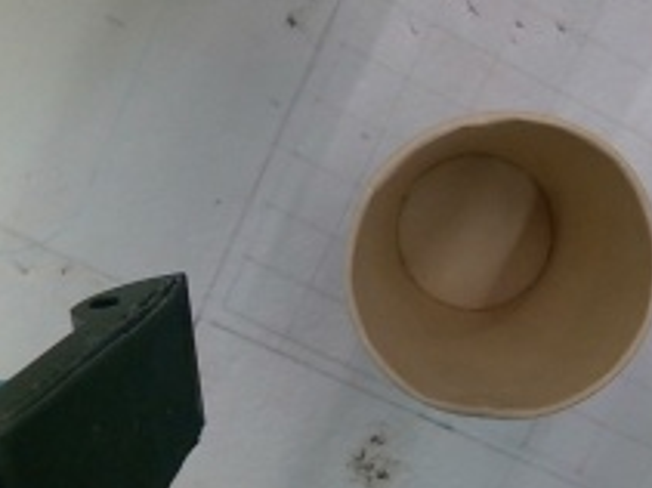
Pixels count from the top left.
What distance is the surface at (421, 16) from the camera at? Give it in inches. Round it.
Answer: 9
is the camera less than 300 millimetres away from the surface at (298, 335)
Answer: yes
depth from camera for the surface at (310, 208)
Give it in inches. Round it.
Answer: 9
